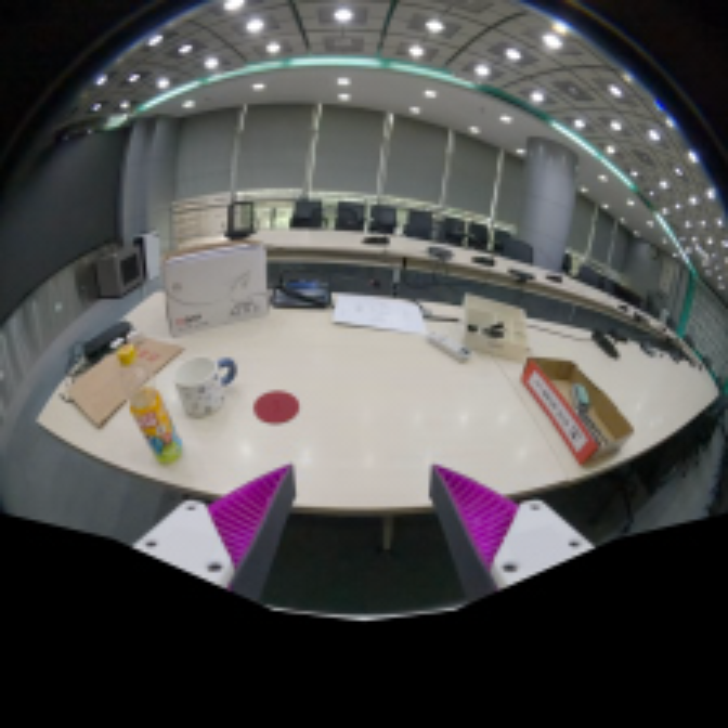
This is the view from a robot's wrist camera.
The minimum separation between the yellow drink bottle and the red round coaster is 6.3 inches.
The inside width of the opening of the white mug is 3.4 inches.
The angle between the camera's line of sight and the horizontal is 33 deg.
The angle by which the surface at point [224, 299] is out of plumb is 2 deg.
